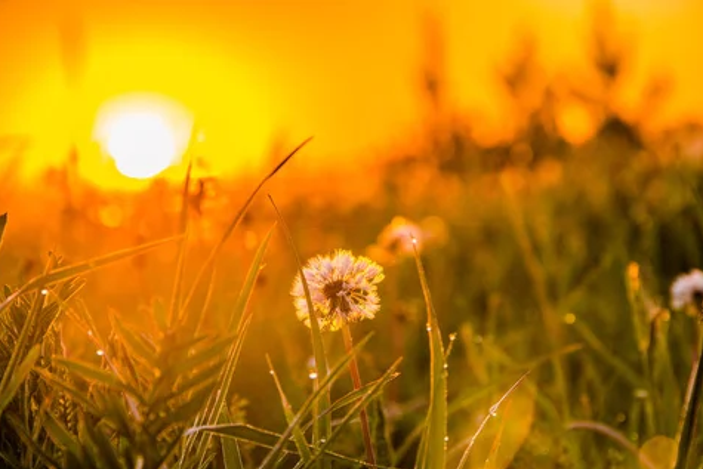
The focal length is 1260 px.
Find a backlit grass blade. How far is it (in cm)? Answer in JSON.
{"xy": [70, 275], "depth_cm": 47.1}
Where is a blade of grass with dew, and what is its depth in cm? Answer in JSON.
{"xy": [315, 333], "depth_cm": 50.3}
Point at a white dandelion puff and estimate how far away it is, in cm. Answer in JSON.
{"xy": [338, 289], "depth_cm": 56.1}
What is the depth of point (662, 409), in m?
0.712
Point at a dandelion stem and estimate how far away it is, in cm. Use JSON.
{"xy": [372, 450], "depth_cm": 53.6}
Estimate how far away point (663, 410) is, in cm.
71.1
